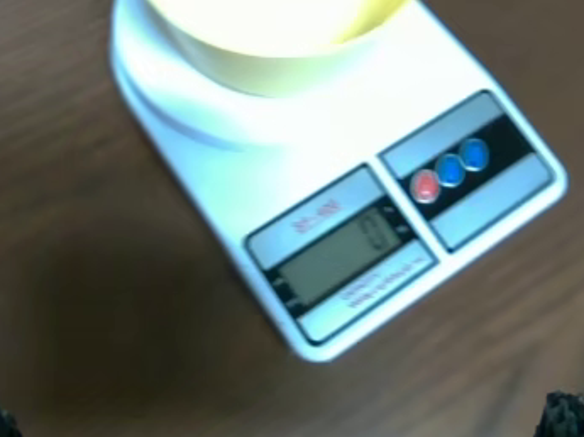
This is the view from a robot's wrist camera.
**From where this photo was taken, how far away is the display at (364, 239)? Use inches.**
9.4

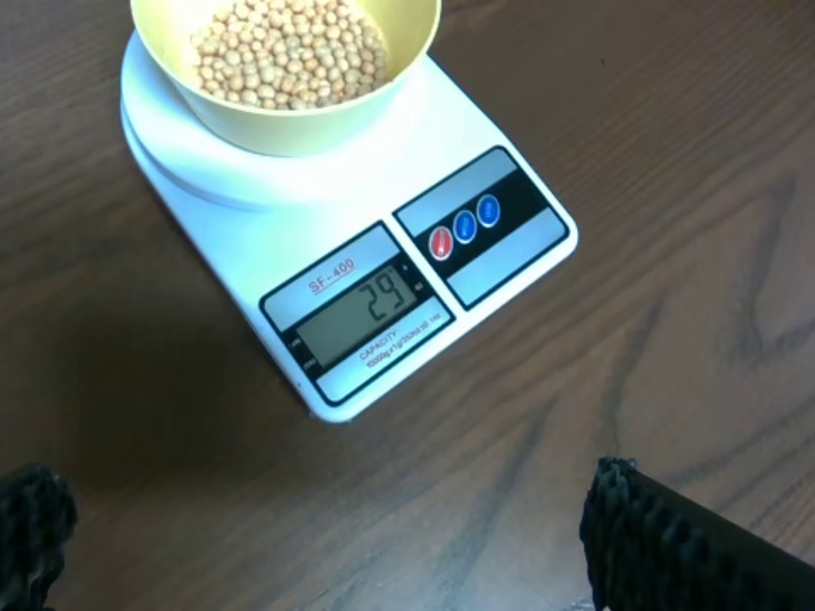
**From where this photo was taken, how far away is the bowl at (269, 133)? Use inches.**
8.2

